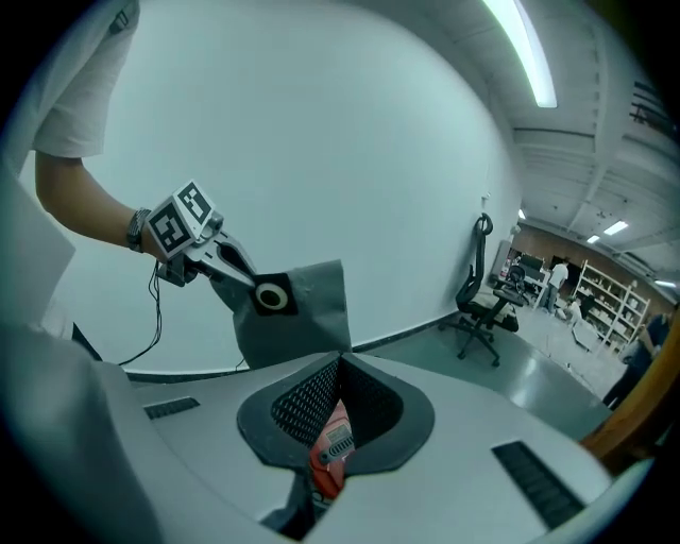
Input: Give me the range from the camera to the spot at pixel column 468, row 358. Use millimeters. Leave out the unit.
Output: 1090
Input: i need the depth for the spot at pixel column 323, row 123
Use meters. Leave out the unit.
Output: 0.462
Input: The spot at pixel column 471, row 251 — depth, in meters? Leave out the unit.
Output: 1.263
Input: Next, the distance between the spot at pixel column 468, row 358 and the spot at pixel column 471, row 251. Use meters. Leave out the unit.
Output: 0.971
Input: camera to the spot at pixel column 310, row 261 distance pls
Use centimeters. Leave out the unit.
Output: 67.0
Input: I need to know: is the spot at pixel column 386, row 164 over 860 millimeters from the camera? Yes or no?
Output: No.
